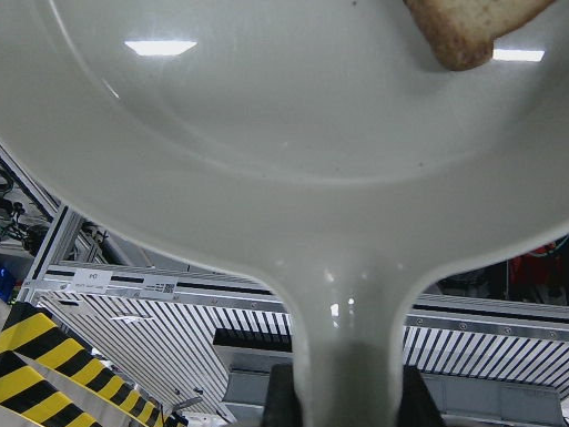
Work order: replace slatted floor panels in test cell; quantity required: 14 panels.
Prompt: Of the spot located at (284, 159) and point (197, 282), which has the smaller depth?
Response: The spot located at (284, 159).

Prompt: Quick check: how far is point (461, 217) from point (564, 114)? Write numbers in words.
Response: Five centimetres.

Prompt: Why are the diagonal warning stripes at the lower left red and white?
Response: They are black and yellow.

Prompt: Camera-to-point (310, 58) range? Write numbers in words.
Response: Nineteen centimetres.

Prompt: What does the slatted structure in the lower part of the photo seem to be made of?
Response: Metal, apparently.

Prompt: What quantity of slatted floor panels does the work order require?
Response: The work order requires 14 panels.

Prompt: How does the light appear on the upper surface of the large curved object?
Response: As bright, glossy reflections.

